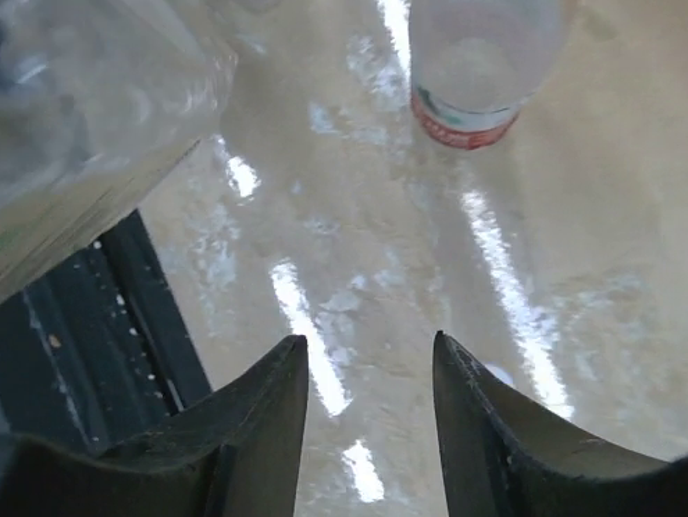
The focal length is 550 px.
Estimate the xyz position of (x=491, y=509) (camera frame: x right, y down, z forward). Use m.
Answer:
(0.020, 0.034, 0.071)

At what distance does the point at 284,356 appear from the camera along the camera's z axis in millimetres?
125

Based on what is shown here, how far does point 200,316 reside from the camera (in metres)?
0.381

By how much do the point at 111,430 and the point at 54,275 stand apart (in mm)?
115

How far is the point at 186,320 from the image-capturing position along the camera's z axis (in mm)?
383

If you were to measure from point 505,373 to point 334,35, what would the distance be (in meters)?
0.251

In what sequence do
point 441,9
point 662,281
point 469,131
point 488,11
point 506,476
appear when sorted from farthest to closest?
point 662,281 → point 469,131 → point 441,9 → point 488,11 → point 506,476

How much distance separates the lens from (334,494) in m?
0.367

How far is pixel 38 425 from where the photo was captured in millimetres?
388

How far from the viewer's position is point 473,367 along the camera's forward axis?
0.115m

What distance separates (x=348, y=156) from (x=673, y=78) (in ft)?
0.704

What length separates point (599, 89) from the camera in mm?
346

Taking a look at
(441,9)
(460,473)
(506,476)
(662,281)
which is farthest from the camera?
(662,281)

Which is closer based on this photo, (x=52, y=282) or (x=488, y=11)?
(x=488, y=11)

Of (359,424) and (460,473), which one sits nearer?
(460,473)

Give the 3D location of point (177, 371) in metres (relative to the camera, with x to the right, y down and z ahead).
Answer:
(-0.116, 0.079, 0.383)

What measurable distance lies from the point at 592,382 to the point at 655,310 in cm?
6.1

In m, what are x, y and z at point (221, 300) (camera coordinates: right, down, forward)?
(-0.083, 0.029, 0.379)

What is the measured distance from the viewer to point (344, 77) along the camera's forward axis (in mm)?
369

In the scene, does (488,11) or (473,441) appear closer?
(473,441)

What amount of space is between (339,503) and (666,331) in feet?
0.802

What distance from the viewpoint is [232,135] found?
37.9cm

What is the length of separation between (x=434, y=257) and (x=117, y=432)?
0.250 meters
